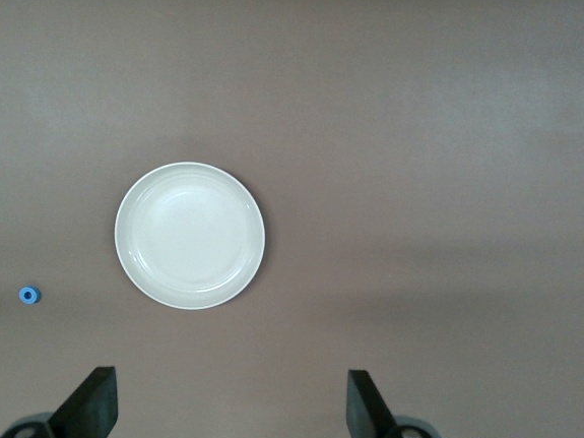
jaw alignment to the beige plate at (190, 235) (cm; use signs: + is right and up) = [-8.4, 1.6]
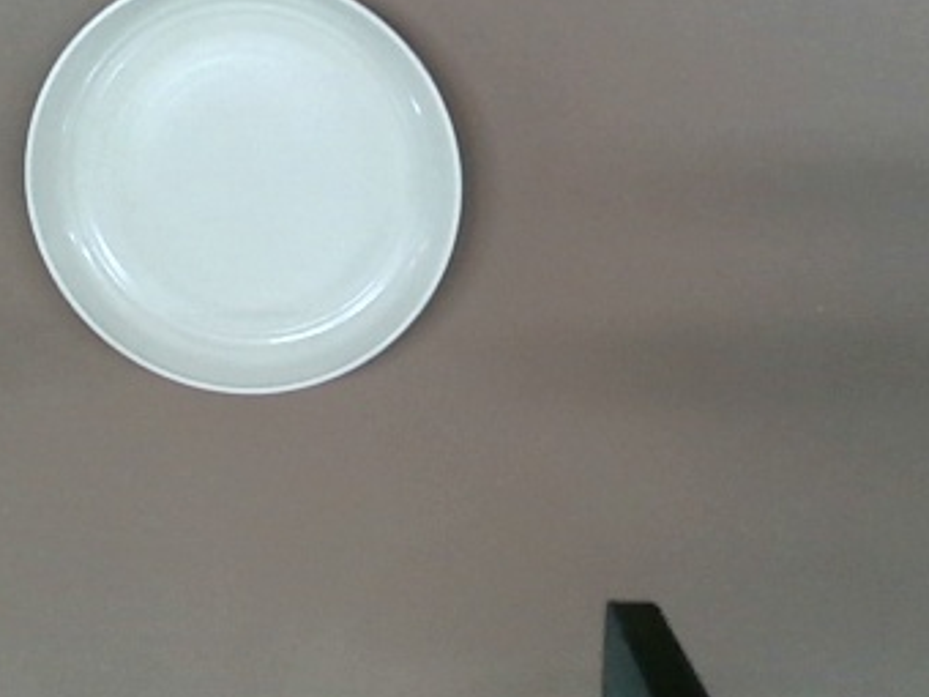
jaw alignment to the beige plate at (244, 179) (cm; positive means right and up) = [-4.7, 4.9]
